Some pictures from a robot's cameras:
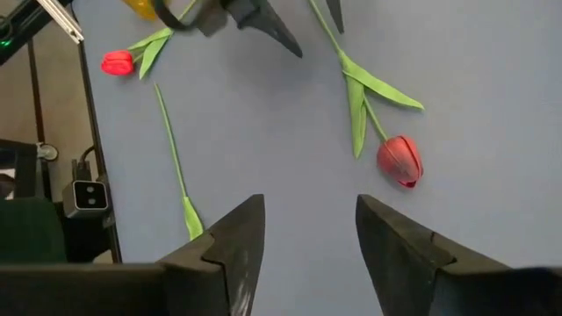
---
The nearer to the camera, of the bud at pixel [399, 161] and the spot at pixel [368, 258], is the spot at pixel [368, 258].
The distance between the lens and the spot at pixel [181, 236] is 36.7 cm.
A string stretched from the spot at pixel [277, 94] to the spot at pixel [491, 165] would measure 23.2 cm.
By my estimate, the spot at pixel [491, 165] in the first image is 25.0 cm from the camera.
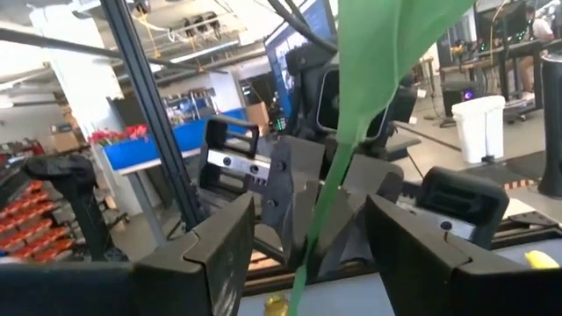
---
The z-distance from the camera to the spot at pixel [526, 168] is 272.6 cm.
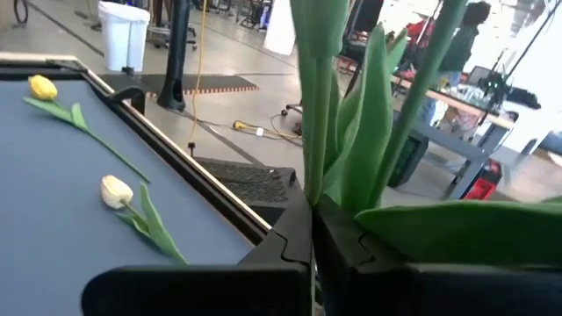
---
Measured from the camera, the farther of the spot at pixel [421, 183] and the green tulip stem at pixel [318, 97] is the spot at pixel [421, 183].
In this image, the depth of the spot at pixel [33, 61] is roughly 61.9 cm.
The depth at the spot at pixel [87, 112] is 54.0 cm.
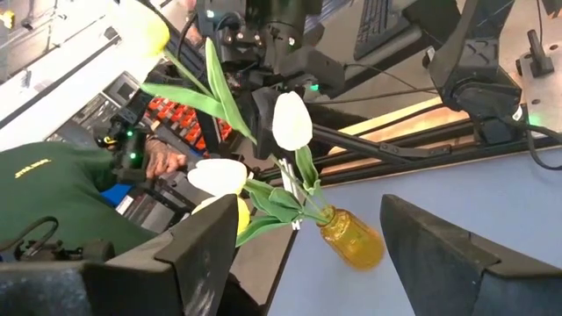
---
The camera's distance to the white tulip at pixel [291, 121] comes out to 21.9 cm.
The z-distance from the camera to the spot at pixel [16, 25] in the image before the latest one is 334.3 cm.
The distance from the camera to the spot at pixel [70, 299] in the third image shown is 25.9 cm.
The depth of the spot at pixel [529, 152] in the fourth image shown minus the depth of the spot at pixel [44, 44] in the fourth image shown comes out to -343.1 cm.
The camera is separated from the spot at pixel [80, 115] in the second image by 364.7 cm.
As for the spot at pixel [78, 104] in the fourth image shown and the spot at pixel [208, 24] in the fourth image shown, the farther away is the spot at pixel [78, 104] in the fourth image shown.
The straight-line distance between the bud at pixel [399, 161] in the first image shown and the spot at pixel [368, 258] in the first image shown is 18.4 cm.
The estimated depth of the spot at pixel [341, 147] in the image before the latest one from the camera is 12.1 cm.
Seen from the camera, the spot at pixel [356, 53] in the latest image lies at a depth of 78.7 cm.
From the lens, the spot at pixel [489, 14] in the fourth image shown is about 30.0 cm away.
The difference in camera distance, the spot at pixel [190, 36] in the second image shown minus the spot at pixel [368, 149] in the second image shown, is 464.7 cm.
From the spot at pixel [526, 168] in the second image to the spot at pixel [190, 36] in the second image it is 503.2 cm.
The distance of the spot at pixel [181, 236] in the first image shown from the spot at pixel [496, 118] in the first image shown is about 37.3 cm.
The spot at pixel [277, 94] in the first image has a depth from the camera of 34.6 cm.
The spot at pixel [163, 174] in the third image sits 45.8 cm from the camera.
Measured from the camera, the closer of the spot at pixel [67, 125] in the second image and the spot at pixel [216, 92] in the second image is the spot at pixel [67, 125] in the second image.
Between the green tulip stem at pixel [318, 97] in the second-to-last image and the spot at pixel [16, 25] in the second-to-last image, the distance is 484.4 cm.
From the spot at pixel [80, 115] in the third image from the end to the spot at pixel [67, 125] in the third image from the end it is 20.0 cm.
